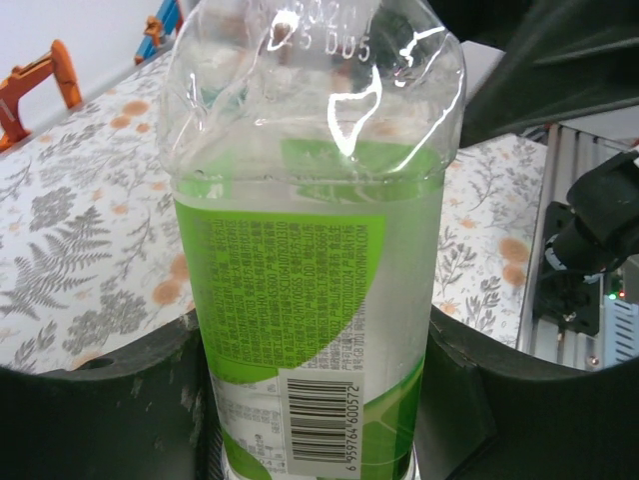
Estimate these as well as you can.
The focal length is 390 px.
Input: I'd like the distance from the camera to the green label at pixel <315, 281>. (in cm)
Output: approximately 7.0 centimetres
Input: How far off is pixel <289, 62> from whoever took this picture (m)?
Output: approximately 0.069 metres
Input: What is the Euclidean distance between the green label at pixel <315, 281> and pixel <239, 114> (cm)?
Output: approximately 3.1 centimetres
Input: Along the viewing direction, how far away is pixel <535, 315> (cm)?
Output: approximately 45.1 centimetres
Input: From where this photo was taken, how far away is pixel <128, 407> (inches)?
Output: approximately 2.4 inches
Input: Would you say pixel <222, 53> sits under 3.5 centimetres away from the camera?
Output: no
